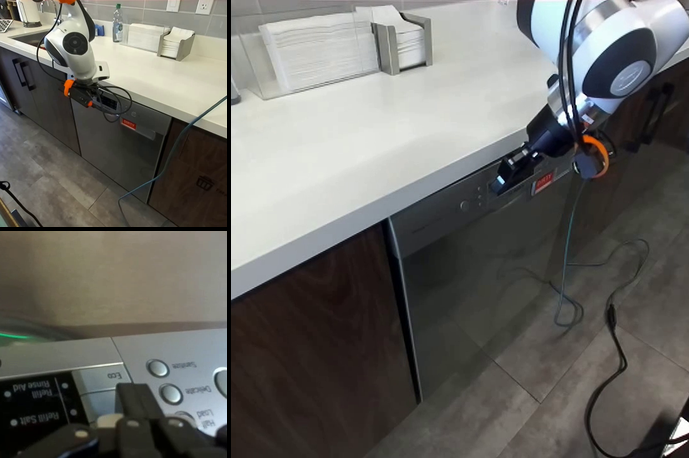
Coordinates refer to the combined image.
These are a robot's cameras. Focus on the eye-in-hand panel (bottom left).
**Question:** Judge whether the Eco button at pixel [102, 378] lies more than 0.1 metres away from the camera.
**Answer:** Yep.

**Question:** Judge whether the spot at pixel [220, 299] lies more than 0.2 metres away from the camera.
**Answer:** Yep.

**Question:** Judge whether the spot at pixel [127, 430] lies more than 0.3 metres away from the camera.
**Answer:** Nope.

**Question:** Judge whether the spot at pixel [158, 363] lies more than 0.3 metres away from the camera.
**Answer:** Nope.

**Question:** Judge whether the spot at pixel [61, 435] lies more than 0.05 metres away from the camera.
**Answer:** Yep.

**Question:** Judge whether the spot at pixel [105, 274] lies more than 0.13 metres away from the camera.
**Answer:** Yep.

